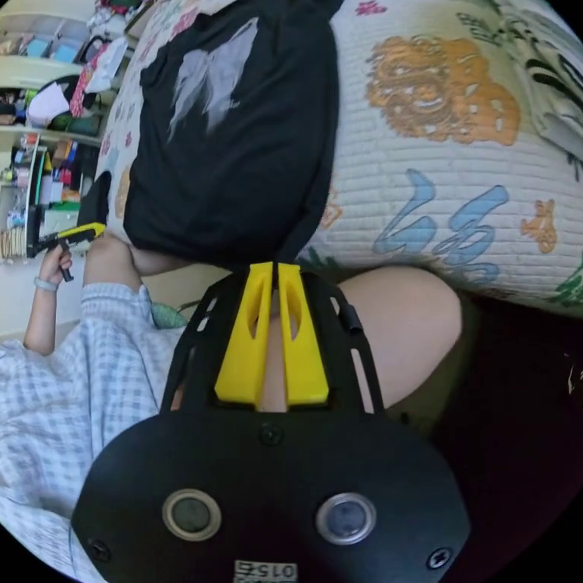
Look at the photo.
sensor-to-surface at [277, 218] distance:
28.6 cm
the surface at [462, 221] vs the surface at [200, 221] farther:
the surface at [200, 221]
the surface at [145, 271] camera range:
57.1 cm
camera depth of the surface at [169, 173]:
35.0 cm
range to the surface at [404, 170]:
18.3 cm
camera range to the surface at [176, 245]:
40.8 cm
